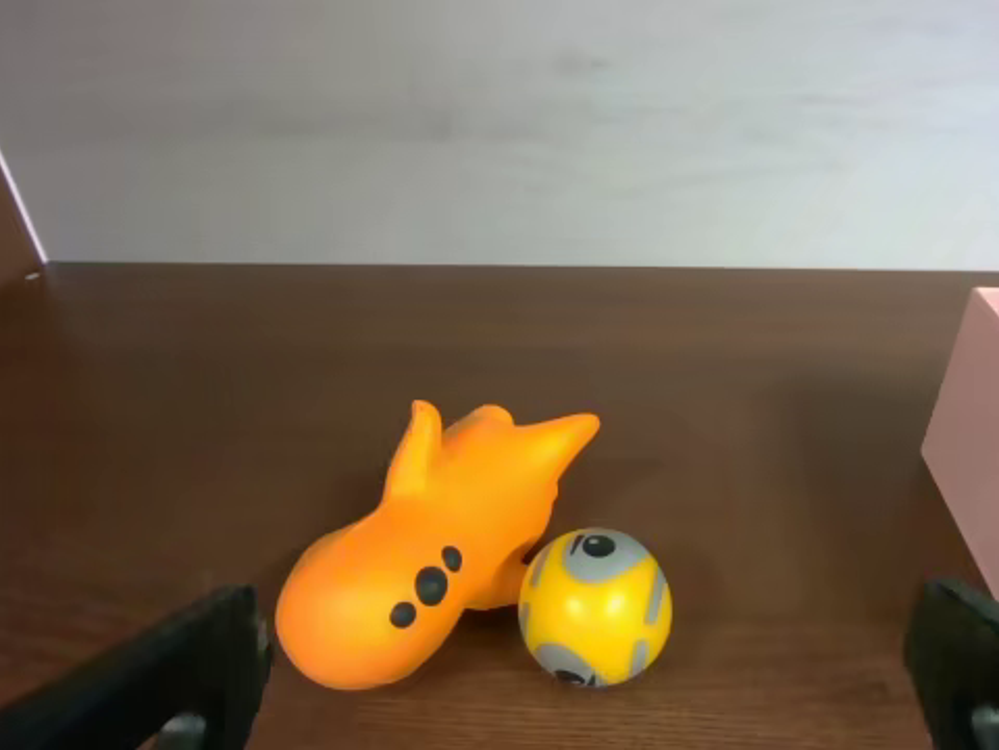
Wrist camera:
The Euclidean distance from the gripper fingertips to the orange toy at (421, 563) is 16 centimetres.
Ignoring sideways offset, the yellow toy at (594, 601) is ahead of the fingertips along the approach axis by 11 centimetres.
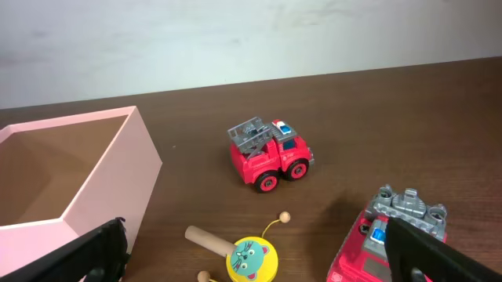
The Euclidean distance from the gripper fingertips to the red vehicle at (271, 153) is 21 centimetres.
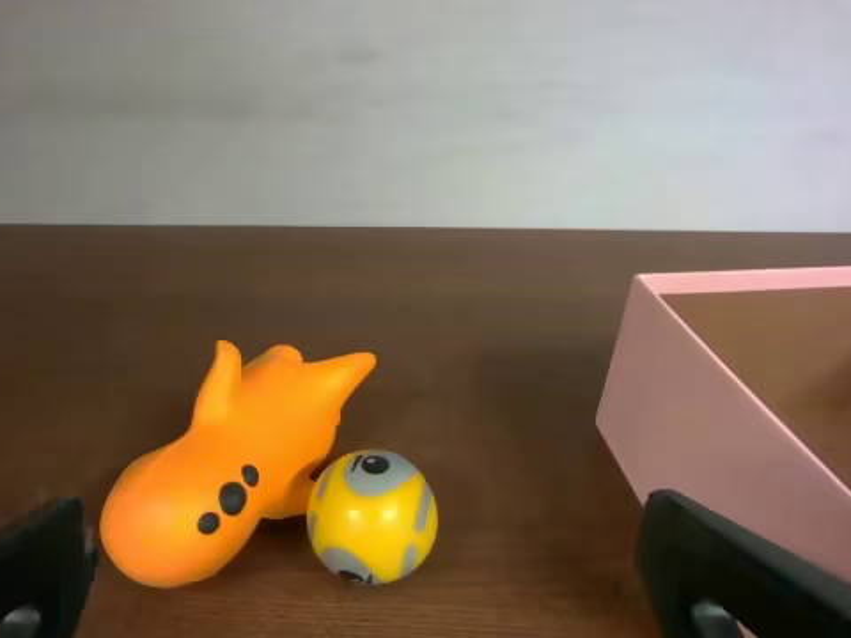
The Euclidean distance from the gripper fingertips to the yellow ball is 15 centimetres.
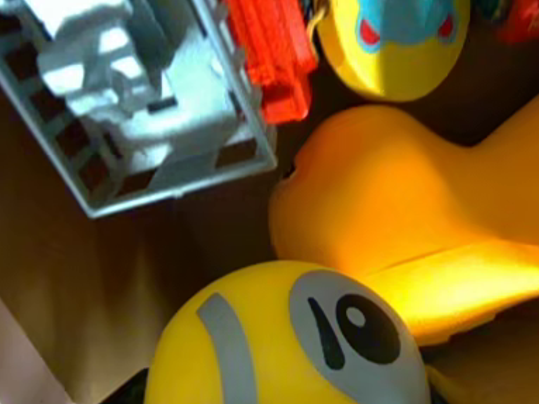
The Euclidean distance from the gripper fingertips to the red vehicle at (535, 3) is 10 centimetres.
